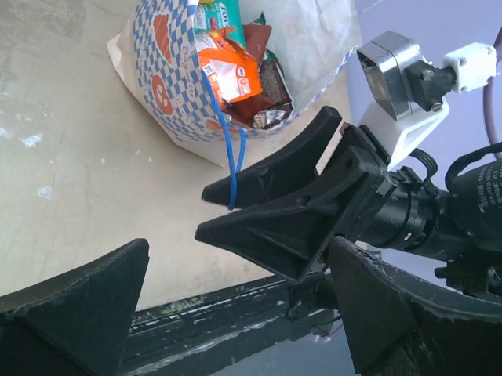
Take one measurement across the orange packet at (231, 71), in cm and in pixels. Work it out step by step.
Physical span ≈ 10.4 cm
Edge pixels: (212, 31), (245, 99)
Apparent span = √((245 − 212)² + (99 − 31)²) = 76 px
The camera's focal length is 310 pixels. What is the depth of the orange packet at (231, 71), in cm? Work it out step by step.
Distance from the camera = focal length × physical span / apparent span = 310 × 10.4 / 76 = 42.4 cm
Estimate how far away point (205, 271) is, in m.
0.531
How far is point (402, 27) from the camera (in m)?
0.836
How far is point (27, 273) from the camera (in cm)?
37.1
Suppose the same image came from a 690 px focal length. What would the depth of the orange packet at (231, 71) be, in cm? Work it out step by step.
Distance from the camera = focal length × physical span / apparent span = 690 × 10.4 / 76 = 94.4 cm
